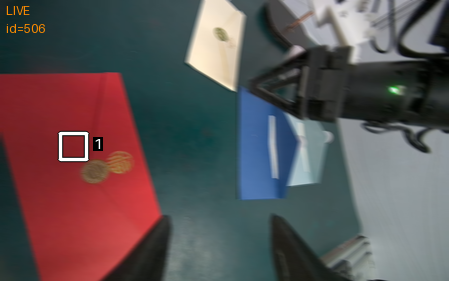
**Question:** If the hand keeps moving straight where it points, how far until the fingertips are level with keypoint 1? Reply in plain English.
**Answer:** About 8.8 centimetres along the axis.

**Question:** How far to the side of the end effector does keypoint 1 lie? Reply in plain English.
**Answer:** Just about 16.5 centimetres to the left.

